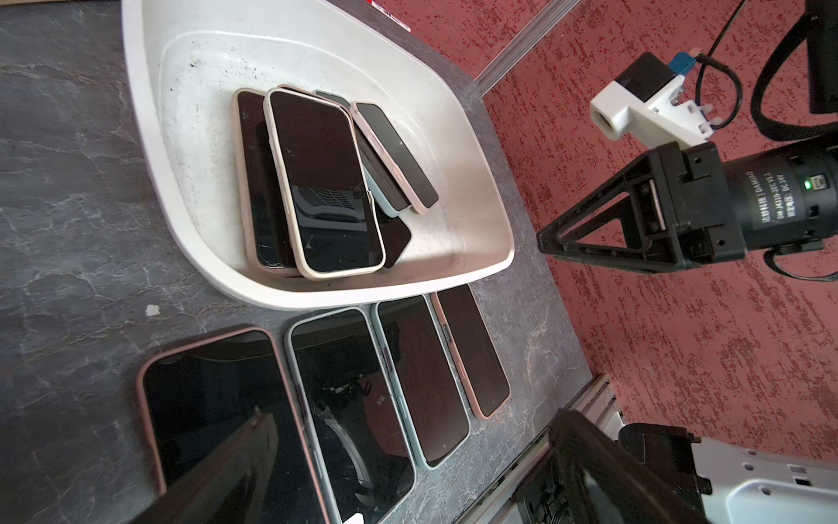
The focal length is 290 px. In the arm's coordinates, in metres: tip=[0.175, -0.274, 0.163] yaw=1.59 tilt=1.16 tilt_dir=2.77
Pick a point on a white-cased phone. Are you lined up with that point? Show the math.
White-cased phone: pixel (324, 182)
Spot straight below the gripper: (262, 439)
Error right in the picture ≈ -0.013 m (measured in the arm's xy plane; from this camera angle, the point appears right of the landing spot)
Error up in the picture ≈ 0.168 m
Picture right, in the arm's axes = (cos(yaw), sin(yaw)) = (cos(1.59), sin(1.59)) = (-0.019, 1.000)
Picture up, in the arm's axes = (-sin(yaw), cos(yaw)) = (-1.000, -0.019)
Move = error right · picture right + error up · picture up = -0.013 · (-0.019, 1.000) + 0.168 · (-1.000, -0.019) = (-0.168, -0.016) m
Goal = tip + move = (0.175, -0.274) + (-0.168, -0.016) = (0.007, -0.290) m
Distance to move = √((-0.168)² + (-0.016)²) = 0.169 m
Lined up (within 0.02 m)? 0.169 ≥ 0.02, so no
